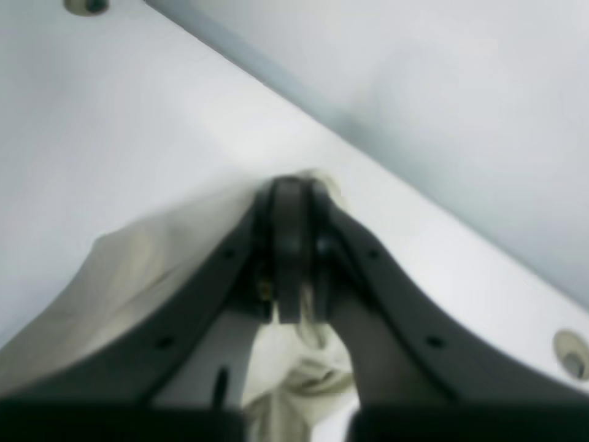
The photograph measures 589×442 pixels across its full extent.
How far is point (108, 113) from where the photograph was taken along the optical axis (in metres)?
0.50

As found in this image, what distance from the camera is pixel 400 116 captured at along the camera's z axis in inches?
24.37

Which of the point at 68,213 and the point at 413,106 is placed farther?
the point at 413,106

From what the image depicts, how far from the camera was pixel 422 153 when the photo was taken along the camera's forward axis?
2.110 ft

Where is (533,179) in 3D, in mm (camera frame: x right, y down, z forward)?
(400, -70, 551)

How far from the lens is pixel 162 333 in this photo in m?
0.06

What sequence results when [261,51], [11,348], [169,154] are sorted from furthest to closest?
[261,51] → [169,154] → [11,348]

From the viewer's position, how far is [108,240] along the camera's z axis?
41.0 centimetres

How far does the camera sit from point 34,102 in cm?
48.2

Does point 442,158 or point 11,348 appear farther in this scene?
point 442,158

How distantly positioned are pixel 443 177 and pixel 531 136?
16.5 centimetres

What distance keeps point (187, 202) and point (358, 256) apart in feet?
1.34

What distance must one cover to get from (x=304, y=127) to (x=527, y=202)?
0.41 metres

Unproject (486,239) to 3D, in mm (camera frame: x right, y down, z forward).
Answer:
(310, 29, 535)

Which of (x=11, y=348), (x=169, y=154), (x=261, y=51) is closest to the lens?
(x=11, y=348)

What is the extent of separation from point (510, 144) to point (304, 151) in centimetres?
33.7

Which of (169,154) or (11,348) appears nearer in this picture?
(11,348)

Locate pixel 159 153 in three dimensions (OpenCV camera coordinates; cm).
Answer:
(-19.1, -9.7, 48.3)

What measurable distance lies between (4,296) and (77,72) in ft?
1.14

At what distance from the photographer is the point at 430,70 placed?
21.11 inches

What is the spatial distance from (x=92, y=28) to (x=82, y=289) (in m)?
0.46

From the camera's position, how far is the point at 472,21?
0.46m

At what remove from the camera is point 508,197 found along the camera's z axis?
0.60m
